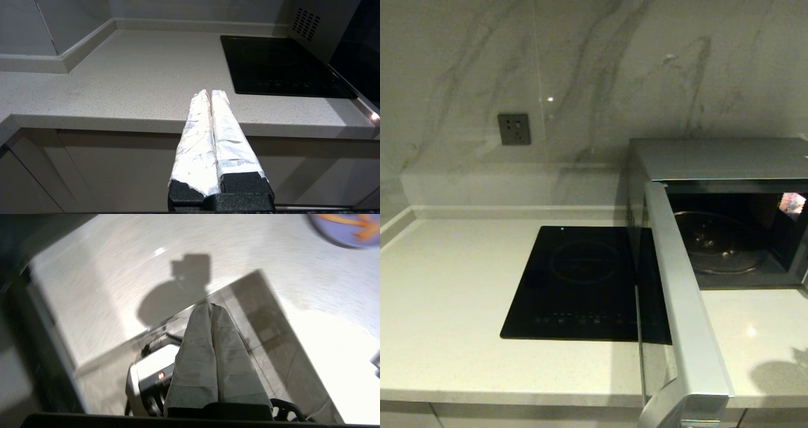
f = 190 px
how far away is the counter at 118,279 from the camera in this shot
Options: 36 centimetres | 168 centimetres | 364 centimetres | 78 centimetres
36 centimetres
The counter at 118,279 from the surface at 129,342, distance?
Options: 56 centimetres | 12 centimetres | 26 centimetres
12 centimetres
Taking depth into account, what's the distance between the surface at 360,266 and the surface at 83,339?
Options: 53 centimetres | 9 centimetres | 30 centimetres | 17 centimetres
53 centimetres
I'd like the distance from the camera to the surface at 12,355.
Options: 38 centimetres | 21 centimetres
38 centimetres
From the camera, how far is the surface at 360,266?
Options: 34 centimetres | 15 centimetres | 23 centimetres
34 centimetres
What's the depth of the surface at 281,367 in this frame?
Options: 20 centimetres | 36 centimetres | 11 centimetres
36 centimetres
